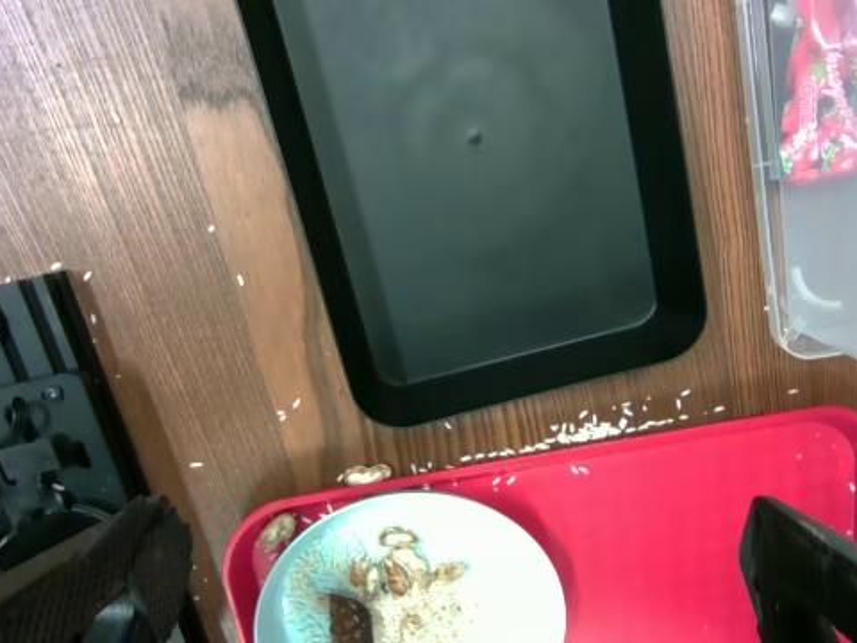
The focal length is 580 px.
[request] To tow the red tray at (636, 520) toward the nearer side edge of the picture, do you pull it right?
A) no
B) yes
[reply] B
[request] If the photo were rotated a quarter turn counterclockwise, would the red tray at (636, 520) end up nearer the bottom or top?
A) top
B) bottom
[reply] A
